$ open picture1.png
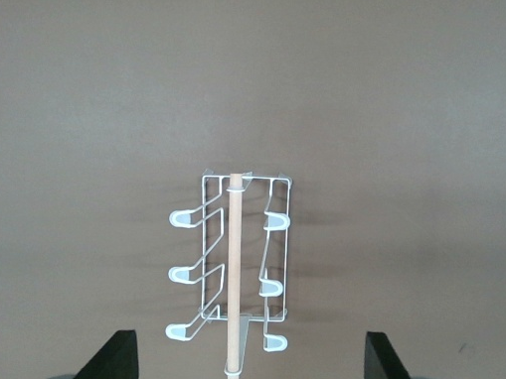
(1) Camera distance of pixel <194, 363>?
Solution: About 62.9 centimetres.
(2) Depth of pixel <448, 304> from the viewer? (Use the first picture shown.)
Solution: About 59.3 centimetres.
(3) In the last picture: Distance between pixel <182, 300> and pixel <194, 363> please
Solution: About 11.0 centimetres.
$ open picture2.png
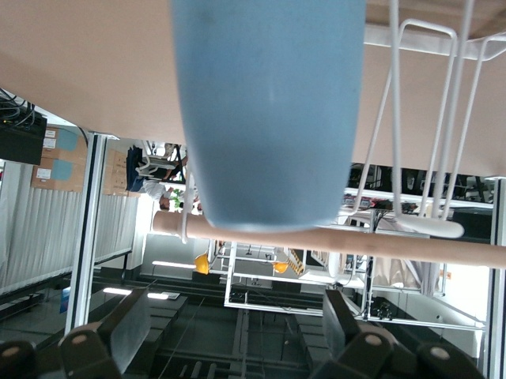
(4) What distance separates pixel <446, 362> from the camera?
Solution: About 9.3 centimetres.
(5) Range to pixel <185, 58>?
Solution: About 12.3 centimetres.
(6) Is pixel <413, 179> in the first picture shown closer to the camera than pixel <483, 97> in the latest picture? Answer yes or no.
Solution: No.
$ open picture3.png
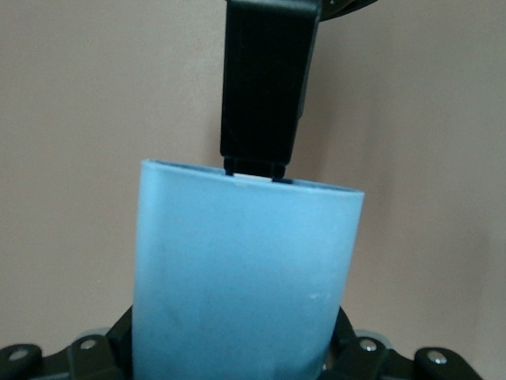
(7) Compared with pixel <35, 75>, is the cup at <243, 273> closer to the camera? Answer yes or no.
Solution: Yes.
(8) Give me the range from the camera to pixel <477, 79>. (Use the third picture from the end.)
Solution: About 55.9 centimetres.
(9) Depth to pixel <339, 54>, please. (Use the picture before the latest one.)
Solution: About 12.2 centimetres.
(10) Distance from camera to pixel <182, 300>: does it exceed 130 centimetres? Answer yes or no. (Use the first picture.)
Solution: No.
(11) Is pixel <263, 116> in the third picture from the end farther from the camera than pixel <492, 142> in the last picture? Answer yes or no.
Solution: Yes.
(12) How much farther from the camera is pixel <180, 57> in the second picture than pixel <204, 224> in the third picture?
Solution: 2.2 centimetres.
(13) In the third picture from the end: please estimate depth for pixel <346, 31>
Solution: About 56.4 centimetres.
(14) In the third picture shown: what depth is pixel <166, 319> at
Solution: About 11.4 centimetres.
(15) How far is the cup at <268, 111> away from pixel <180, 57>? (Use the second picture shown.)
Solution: About 4.5 centimetres.
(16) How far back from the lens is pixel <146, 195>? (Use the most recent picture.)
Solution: About 11.4 centimetres.
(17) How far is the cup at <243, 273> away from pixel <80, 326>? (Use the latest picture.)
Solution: About 39.4 centimetres.
